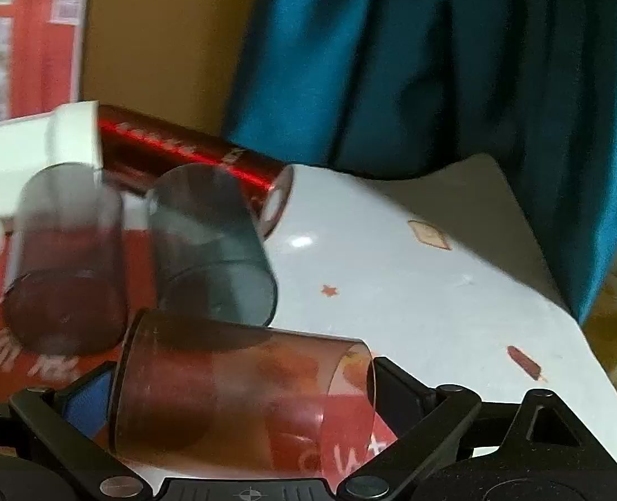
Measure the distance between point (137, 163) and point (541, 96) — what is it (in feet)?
1.127

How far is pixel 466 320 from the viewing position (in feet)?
1.014

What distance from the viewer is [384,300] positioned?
29.9 centimetres

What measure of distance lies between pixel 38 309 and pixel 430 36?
380mm

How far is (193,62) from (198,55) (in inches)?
0.49

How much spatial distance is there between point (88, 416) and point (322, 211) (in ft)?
0.993

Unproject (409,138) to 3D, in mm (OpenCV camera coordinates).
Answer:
(117, -126, 454)

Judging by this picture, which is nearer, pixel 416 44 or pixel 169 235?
pixel 169 235

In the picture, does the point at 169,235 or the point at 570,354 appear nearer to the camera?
the point at 169,235

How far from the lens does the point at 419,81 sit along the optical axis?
0.394 meters

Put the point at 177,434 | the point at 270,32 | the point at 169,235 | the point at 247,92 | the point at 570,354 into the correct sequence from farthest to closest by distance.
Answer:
the point at 247,92 > the point at 270,32 > the point at 570,354 > the point at 169,235 > the point at 177,434

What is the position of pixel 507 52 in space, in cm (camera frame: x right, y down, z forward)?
(18.6, -17.8, 31.9)

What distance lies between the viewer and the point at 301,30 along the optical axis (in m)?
0.357

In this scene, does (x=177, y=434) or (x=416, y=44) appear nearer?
(x=177, y=434)

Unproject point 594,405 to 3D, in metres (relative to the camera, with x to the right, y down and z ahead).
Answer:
(0.241, 0.121, 0.268)

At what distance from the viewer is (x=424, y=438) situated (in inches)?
2.84

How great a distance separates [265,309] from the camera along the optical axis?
0.211 meters

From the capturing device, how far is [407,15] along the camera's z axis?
33.3 cm

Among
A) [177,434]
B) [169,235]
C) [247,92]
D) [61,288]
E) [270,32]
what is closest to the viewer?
[177,434]

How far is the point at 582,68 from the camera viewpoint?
25.7cm

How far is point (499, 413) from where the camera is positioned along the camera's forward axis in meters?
0.085

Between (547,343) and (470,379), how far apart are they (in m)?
0.117

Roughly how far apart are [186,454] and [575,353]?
356 mm
